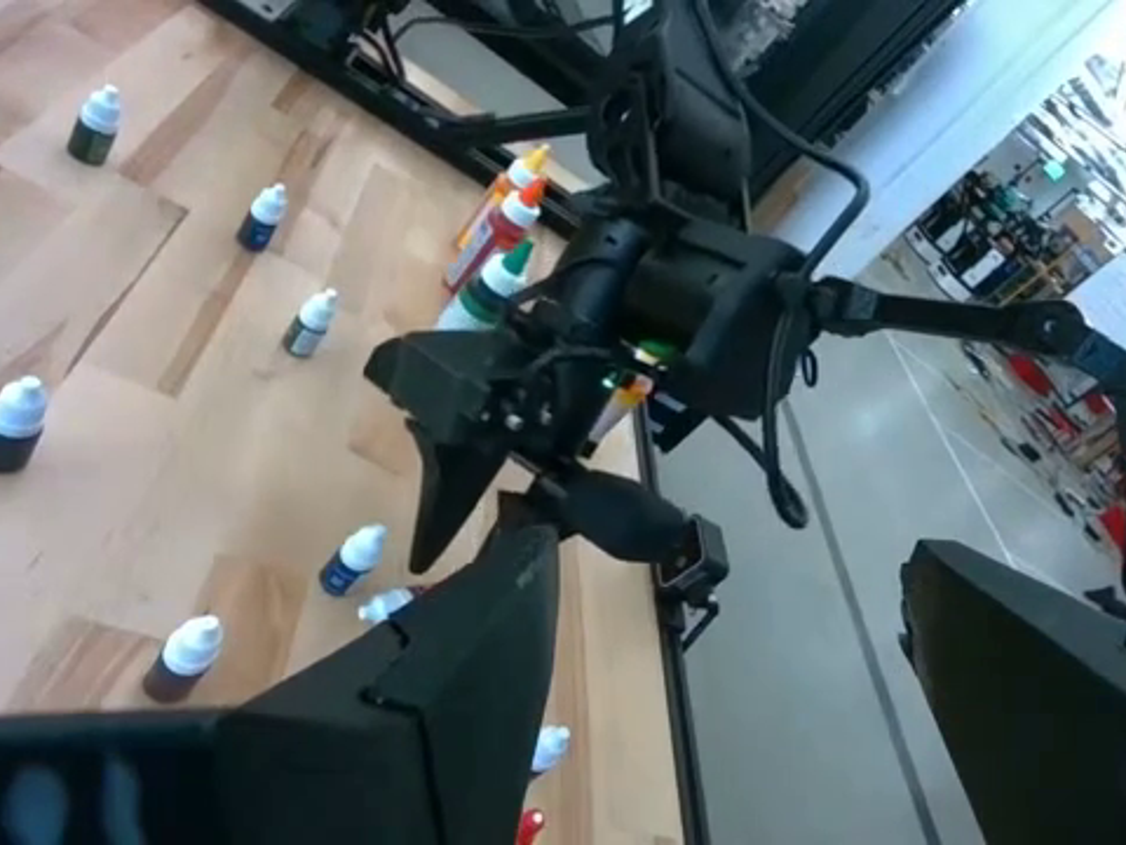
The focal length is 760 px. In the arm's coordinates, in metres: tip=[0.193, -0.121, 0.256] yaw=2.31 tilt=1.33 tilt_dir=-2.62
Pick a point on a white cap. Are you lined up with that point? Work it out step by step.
White cap: pixel (191, 649)
Going straight down, the gripper lands: below the picture
Error right in the picture: about -0.047 m
Error up in the picture: about 0.094 m
Picture right, in the arm's axes = (cos(yaw), sin(yaw)) = (cos(2.31), sin(2.31)) = (-0.674, 0.739)
Picture up, in the arm's axes = (-sin(yaw), cos(yaw)) = (-0.739, -0.674)
Move = error right * picture right + error up * picture up = -0.047 * (-0.674, 0.739) + 0.094 * (-0.739, -0.674) = (-0.038, -0.098) m
Goal = tip + move = (0.193, -0.121) + (-0.038, -0.098) = (0.155, -0.219) m
Distance to move = sqrt((-0.038)^2 + (-0.098)^2) = 0.105 m
Lined up (within 0.02 m)? 0.105 >= 0.02, so no
